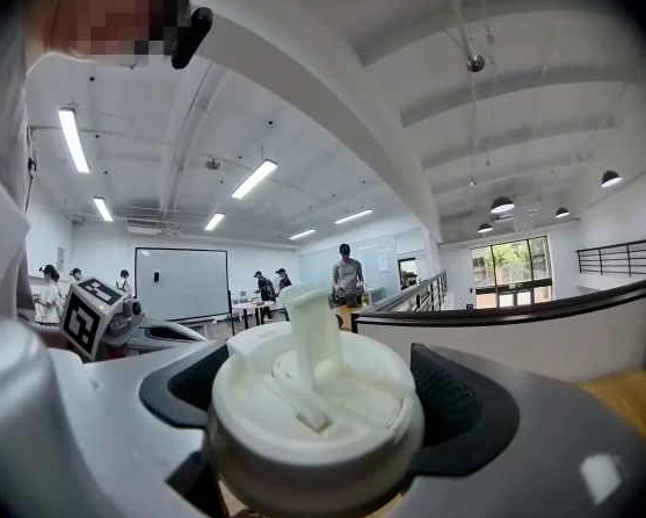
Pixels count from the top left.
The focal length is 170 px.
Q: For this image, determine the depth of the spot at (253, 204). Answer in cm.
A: About 504.5 cm
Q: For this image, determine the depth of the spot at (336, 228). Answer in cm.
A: About 657.5 cm
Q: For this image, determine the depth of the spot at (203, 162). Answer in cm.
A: About 282.2 cm
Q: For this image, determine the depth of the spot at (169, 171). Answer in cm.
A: About 248.8 cm
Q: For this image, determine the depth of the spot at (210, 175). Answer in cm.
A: About 330.2 cm
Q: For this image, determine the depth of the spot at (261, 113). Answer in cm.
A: About 214.6 cm
